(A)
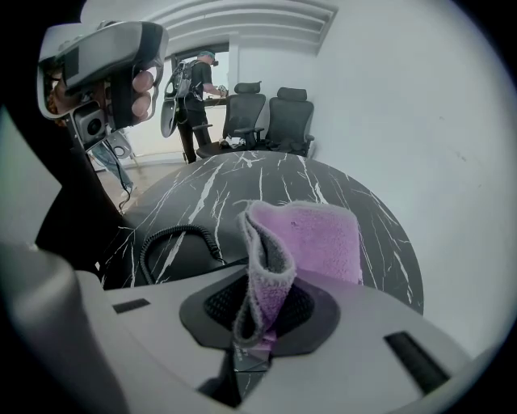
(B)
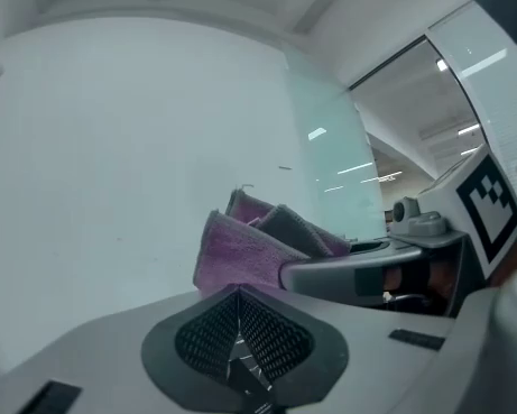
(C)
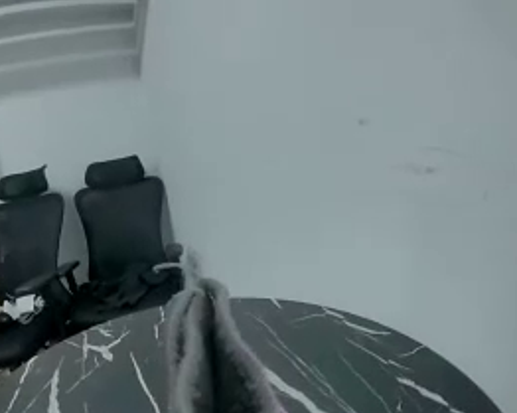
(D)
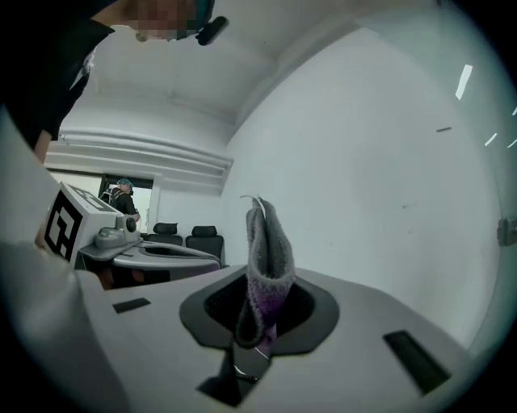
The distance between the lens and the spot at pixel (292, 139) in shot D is 30.5 in.
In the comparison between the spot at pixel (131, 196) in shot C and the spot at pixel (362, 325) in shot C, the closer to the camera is the spot at pixel (362, 325) in shot C.
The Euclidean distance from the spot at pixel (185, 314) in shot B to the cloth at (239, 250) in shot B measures 3.1 in.
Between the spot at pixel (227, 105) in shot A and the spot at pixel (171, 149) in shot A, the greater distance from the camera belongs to the spot at pixel (171, 149) in shot A.
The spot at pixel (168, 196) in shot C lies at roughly 58.8 in from the camera.
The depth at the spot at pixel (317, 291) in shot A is 2.5 in.
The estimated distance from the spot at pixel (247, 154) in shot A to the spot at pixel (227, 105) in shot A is 46.5 in.
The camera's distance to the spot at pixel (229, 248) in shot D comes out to 54.9 in.
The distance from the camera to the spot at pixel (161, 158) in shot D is 50.0 in.
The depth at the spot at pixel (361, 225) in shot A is 9.4 in.
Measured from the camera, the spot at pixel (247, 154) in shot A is 20.4 in away.
